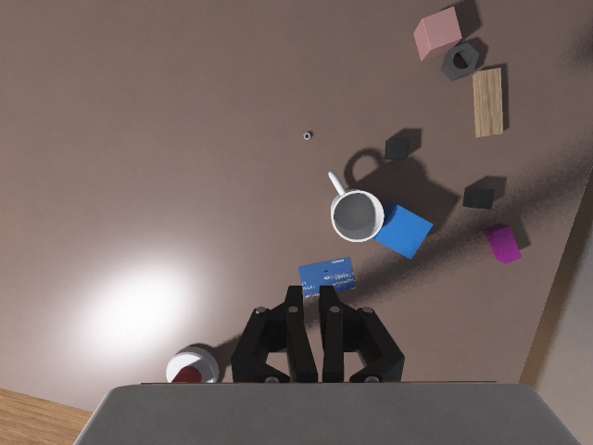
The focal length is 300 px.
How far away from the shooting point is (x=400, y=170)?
0.46 m

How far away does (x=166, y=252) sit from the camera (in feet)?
1.69

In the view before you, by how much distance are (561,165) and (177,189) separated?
58.5 cm

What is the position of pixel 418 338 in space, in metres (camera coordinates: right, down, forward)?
(0.200, 0.191, 0.491)

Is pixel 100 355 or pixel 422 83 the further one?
pixel 100 355

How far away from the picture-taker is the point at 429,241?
46.7 centimetres

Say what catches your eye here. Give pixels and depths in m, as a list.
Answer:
- mug (355, 212): 0.468 m
- cube (478, 197): 0.424 m
- card (327, 275): 0.490 m
- nut (466, 56): 0.417 m
- block (402, 230): 0.413 m

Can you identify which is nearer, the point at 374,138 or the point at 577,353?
the point at 374,138

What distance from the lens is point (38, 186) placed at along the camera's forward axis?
52.1 centimetres

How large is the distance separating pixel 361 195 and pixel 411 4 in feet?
0.91

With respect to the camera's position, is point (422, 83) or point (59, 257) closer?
point (422, 83)

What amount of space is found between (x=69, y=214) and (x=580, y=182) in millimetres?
814

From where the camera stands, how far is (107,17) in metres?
0.47

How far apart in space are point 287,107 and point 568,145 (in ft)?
1.34

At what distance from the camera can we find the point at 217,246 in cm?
50.3

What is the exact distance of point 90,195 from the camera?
0.51 m

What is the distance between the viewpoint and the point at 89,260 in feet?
1.74

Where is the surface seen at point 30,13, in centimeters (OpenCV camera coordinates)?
(-42.8, -33.6, 48.0)
